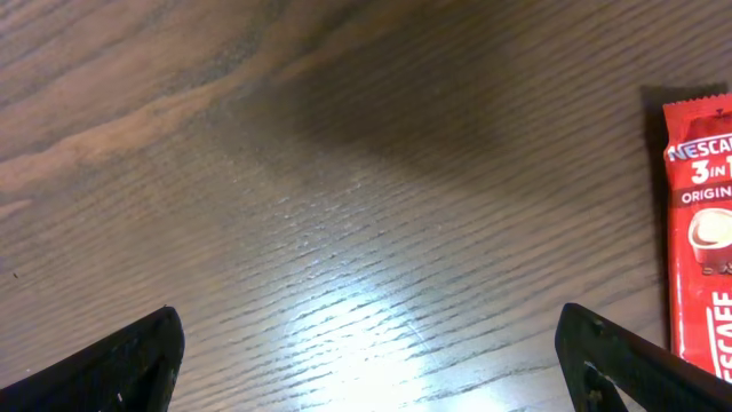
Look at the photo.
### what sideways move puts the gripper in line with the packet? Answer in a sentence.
It's 12.7 centimetres right.

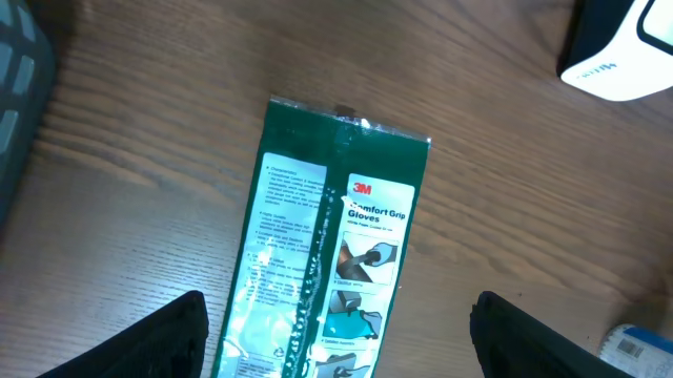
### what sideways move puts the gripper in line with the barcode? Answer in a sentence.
It's 30.5 centimetres right.

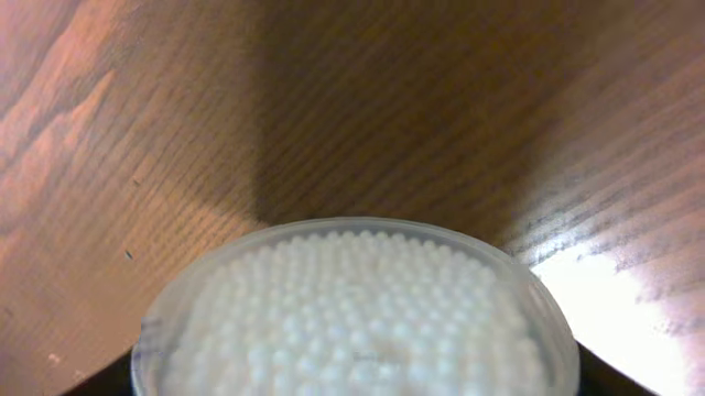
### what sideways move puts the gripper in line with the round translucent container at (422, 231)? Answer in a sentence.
It's 2.2 centimetres right.

